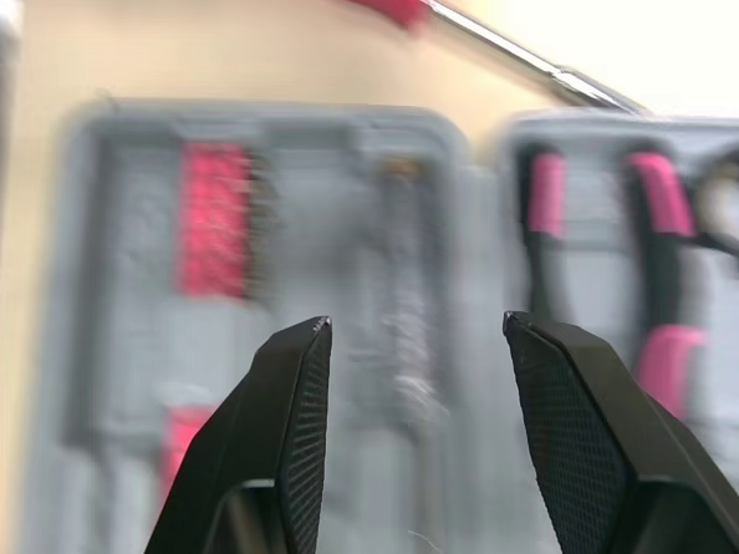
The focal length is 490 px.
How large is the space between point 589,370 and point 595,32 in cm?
16.5

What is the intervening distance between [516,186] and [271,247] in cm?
7.8

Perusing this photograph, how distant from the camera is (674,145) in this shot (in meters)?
0.155

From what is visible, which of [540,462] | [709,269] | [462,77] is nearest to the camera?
[540,462]

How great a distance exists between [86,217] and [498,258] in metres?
0.122

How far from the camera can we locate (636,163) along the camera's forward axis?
0.515ft

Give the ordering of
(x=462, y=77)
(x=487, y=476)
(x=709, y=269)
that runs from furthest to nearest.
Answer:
1. (x=462, y=77)
2. (x=709, y=269)
3. (x=487, y=476)

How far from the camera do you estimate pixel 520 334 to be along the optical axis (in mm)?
88

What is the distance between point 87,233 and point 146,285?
0.075 feet

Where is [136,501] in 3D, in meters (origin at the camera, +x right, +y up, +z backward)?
(-0.061, -0.059, -0.126)

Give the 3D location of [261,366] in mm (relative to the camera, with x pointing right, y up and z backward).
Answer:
(-16, -13, -73)

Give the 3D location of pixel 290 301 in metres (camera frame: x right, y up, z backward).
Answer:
(-0.023, -0.007, -0.143)

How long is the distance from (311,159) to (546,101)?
0.088 meters

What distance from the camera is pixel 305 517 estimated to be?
6.5 cm

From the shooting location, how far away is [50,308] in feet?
0.444

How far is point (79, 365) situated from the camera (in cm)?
13.4

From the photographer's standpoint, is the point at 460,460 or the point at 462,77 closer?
the point at 460,460

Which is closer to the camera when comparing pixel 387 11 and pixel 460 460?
pixel 460 460

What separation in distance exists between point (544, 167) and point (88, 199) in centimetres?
13.8

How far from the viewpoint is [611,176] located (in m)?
0.157

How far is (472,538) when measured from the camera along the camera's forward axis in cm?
12.4

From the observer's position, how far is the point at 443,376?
0.452ft

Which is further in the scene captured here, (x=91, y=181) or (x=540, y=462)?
(x=91, y=181)
